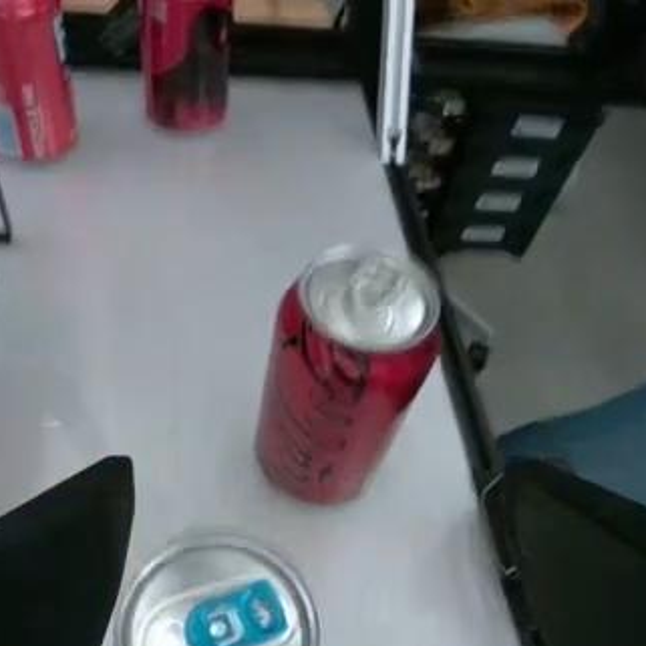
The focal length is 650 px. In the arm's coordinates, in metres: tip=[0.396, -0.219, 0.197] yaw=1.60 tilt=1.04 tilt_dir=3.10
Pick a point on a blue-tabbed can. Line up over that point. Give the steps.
Blue-tabbed can: pixel (214, 624)
Spot straight below the gripper: (263, 612)
Offset right in the image ~ -0.012 m
Offset up in the image ~ -0.003 m
Image right, in the arm's axes = (cos(yaw), sin(yaw)) = (cos(1.60), sin(1.60)) = (-0.029, 1.000)
Image up, in the arm's axes = (-sin(yaw), cos(yaw)) = (-1.000, -0.029)
Move = offset right * image right + offset up * image up = -0.012 * (-0.029, 1.000) + (-0.003) * (-1.000, -0.029) = (0.003, -0.012) m
Target = tip + move = (0.396, -0.219) + (0.003, -0.012) = (0.399, -0.231) m
Length of the move = sqrt(0.003**2 + (-0.012)**2) = 0.012 m
Lined up before the move (within 0.02 m)? 0.012 < 0.02, so yes
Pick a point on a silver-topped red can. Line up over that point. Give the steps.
Silver-topped red can: pixel (343, 399)
Spot straight below the gripper: (263, 612)
Offset right in the image ~ 0.035 m
Offset up in the image ~ 0.093 m
Image right, in the arm's axes = (cos(yaw), sin(yaw)) = (cos(1.60), sin(1.60)) = (-0.029, 1.000)
Image up, in the arm's axes = (-sin(yaw), cos(yaw)) = (-1.000, -0.029)
Move = offset right * image right + offset up * image up = 0.035 * (-0.029, 1.000) + 0.093 * (-1.000, -0.029) = (-0.094, 0.032) m
Target = tip + move = (0.396, -0.219) + (-0.094, 0.032) = (0.302, -0.187) m
Length of the move = sqrt((-0.094)**2 + 0.032**2) = 0.099 m
Lined up before the move (within 0.02 m)? 0.099 >= 0.02, so no
